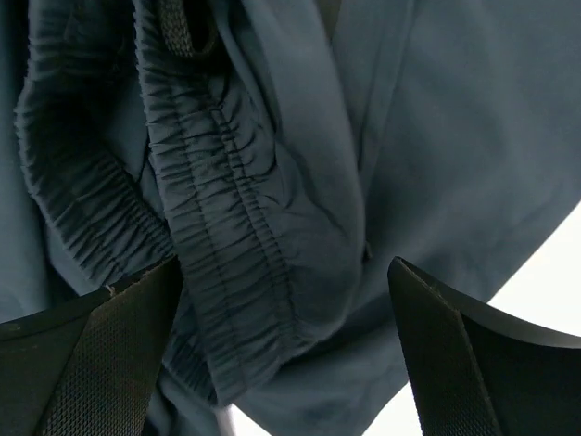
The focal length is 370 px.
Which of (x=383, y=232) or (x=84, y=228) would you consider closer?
(x=84, y=228)

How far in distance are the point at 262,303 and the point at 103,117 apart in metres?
0.101

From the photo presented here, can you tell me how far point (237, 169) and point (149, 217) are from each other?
4.4 centimetres

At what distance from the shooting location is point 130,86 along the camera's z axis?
0.488 feet

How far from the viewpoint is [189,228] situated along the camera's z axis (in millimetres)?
132

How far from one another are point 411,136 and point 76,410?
14.5 centimetres

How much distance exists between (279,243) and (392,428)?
0.145 m

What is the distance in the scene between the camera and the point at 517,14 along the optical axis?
142 mm

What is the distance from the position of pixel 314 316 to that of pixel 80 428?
0.089m

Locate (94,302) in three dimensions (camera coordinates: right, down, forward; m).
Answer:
(-0.051, 0.022, 0.094)

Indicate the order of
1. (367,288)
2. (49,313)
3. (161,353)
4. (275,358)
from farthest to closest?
(367,288)
(275,358)
(161,353)
(49,313)

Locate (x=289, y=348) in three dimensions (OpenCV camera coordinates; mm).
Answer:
(0, 54, 152)

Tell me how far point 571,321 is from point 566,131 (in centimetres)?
11.2

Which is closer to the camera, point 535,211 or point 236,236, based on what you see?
point 236,236

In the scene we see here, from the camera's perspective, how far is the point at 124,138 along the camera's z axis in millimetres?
154

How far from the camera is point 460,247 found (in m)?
0.168

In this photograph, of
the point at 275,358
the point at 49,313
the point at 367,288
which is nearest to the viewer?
the point at 49,313

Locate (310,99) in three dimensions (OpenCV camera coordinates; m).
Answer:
(0.007, -0.041, 0.127)

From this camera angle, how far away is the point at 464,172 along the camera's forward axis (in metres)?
0.153

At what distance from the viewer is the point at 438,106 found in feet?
0.491

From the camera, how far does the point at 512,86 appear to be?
14.7cm

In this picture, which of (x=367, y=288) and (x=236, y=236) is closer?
(x=236, y=236)

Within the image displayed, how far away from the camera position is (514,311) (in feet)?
0.639
